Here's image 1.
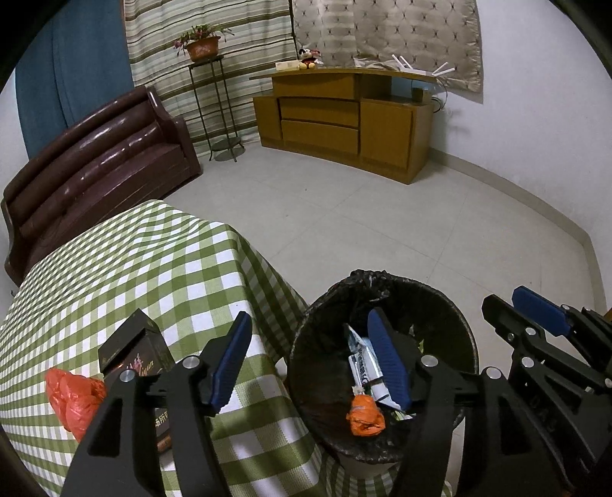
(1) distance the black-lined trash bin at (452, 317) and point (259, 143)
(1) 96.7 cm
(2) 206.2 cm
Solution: (2) 206.2 cm
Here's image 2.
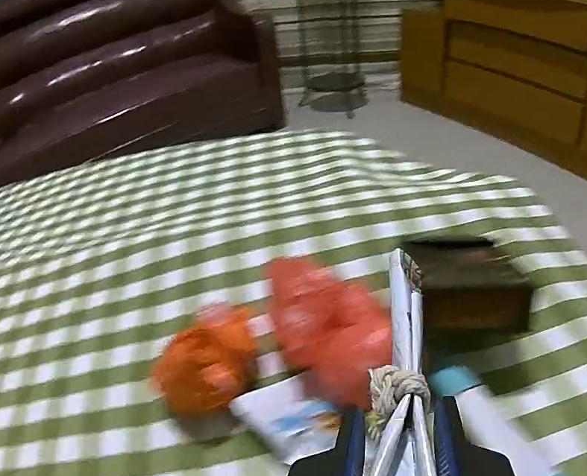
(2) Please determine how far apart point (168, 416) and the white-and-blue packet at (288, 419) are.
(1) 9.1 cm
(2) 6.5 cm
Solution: (2) 6.5 cm
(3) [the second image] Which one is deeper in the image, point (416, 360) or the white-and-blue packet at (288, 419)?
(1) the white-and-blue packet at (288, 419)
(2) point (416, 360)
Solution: (1) the white-and-blue packet at (288, 419)
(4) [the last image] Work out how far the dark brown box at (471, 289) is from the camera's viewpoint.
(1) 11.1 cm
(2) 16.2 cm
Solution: (2) 16.2 cm
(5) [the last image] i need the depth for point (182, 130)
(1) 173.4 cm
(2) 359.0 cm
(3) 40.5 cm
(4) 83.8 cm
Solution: (1) 173.4 cm
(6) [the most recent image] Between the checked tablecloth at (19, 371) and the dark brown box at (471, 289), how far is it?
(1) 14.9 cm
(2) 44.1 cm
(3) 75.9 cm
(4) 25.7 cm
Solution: (4) 25.7 cm
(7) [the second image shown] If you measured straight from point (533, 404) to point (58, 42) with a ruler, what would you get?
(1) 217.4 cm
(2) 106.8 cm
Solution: (1) 217.4 cm
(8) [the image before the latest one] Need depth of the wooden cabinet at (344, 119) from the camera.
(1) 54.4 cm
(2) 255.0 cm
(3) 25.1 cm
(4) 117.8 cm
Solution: (4) 117.8 cm
